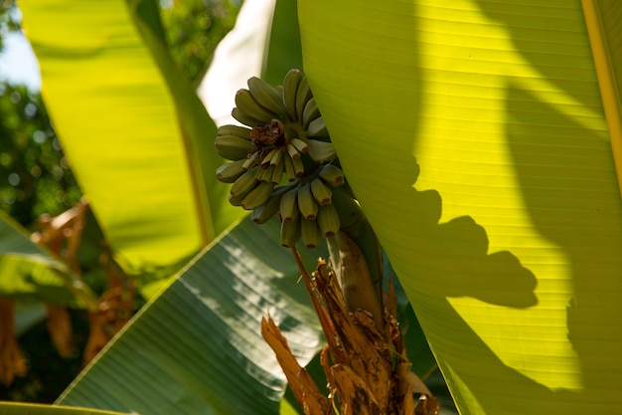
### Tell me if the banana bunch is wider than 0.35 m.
No.

